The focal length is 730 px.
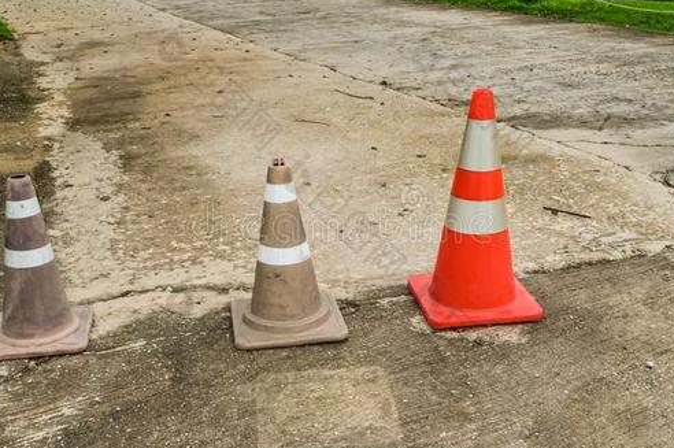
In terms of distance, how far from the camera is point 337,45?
8.89 m

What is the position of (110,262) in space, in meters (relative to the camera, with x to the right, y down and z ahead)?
(-1.02, 0.17, 3.30)

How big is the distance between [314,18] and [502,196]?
912 cm

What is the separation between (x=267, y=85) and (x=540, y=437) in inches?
197

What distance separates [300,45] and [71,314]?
6684 millimetres

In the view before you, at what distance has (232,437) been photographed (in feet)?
7.33

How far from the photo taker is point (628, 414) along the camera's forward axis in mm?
2334

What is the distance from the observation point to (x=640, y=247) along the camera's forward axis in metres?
3.43

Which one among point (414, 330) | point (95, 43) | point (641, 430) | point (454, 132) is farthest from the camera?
point (95, 43)

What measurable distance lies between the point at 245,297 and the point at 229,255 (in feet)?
1.32

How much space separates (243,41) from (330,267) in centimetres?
652

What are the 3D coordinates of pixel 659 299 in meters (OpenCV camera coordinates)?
(1.32, 0.31, 2.99)

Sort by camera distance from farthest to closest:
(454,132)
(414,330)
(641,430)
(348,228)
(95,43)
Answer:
(95,43) > (454,132) > (348,228) > (414,330) > (641,430)

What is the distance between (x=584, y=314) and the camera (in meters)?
2.90

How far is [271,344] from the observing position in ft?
8.80

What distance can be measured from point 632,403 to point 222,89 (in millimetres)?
4914

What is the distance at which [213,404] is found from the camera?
2378mm

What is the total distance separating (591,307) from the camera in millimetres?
2947

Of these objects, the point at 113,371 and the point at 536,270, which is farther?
the point at 536,270

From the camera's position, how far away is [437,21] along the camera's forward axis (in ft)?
35.8

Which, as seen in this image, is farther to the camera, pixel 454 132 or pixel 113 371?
pixel 454 132

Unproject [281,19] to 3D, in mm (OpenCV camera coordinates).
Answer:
(-859, -3160, 11239)
